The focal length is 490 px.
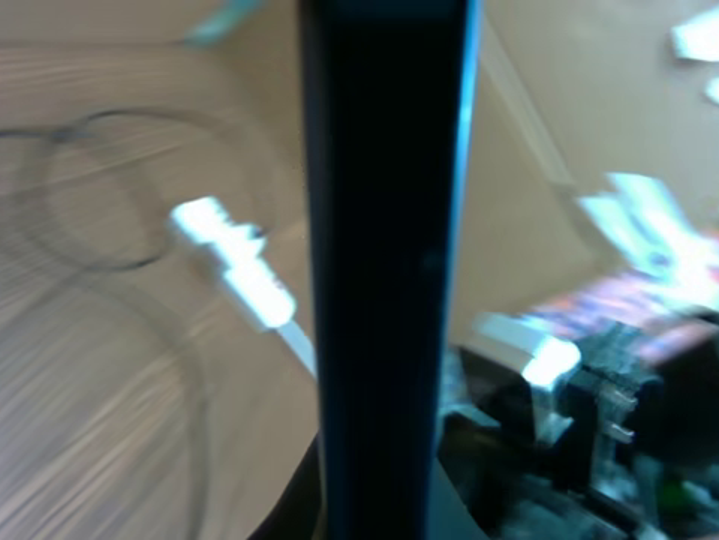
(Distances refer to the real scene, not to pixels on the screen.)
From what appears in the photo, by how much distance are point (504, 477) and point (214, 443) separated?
0.416 meters

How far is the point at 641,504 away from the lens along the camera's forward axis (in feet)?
0.786

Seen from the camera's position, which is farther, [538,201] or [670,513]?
[538,201]

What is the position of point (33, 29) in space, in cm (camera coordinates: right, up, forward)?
(-37.8, 27.9, 57.4)

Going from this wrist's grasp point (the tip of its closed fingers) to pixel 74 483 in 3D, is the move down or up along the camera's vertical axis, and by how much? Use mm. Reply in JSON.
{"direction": "down", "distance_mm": 143}

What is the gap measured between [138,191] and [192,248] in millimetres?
96

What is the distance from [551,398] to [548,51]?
82.3 cm

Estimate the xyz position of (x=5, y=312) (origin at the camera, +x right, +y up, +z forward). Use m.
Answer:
(-0.304, -0.037, 0.426)

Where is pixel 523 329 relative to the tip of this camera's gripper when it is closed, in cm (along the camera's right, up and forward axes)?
(6.2, 1.0, 9.5)

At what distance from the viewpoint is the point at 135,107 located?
2.259ft

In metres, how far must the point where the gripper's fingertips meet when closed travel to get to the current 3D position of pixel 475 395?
0.118

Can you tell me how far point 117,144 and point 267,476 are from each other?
45.1cm

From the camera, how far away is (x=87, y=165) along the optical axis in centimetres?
57.2

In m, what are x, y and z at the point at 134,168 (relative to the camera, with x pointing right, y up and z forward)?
(-0.289, 0.130, 0.634)

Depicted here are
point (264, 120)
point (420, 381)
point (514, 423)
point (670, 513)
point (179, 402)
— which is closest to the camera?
point (420, 381)

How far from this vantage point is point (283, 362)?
0.696 meters

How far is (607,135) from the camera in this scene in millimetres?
858

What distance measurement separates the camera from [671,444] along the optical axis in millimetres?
222

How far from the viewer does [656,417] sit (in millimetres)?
222

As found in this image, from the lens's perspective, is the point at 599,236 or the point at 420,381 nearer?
the point at 420,381

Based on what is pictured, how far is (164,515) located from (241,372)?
19.4 cm

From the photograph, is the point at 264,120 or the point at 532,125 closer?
the point at 532,125

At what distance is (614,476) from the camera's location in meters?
0.207

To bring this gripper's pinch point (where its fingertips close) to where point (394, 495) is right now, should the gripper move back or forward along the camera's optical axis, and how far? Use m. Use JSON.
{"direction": "back", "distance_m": 0.036}

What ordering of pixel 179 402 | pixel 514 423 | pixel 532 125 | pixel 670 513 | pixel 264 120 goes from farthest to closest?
pixel 264 120, pixel 532 125, pixel 179 402, pixel 670 513, pixel 514 423

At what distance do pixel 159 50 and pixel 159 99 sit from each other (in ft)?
0.404

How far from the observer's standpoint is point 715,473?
246mm
